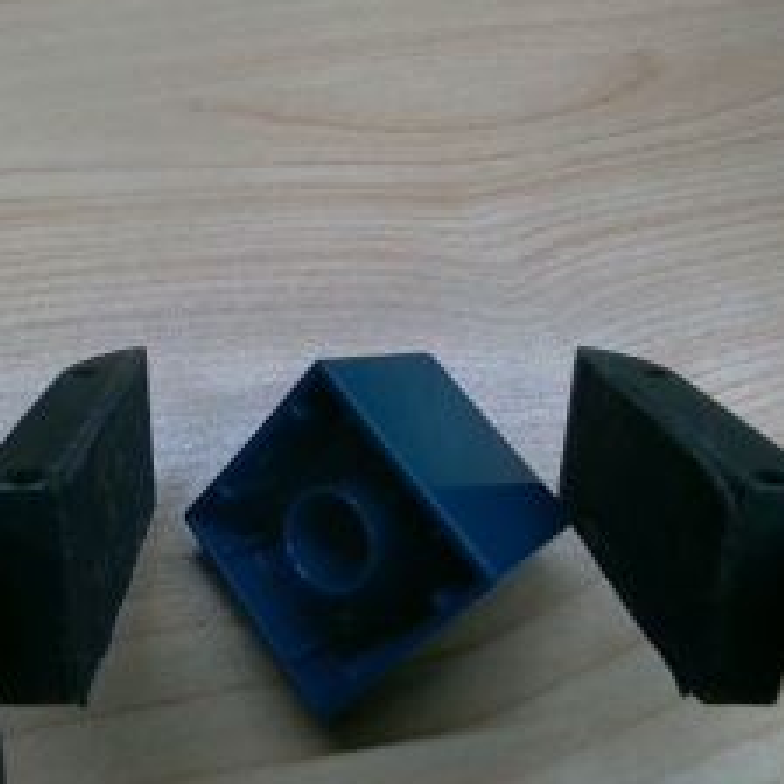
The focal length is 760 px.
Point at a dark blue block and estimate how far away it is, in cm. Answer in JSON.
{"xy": [376, 505], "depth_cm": 8.0}
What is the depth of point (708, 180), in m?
0.145
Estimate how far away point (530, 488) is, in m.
0.087
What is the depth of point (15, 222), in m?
0.136
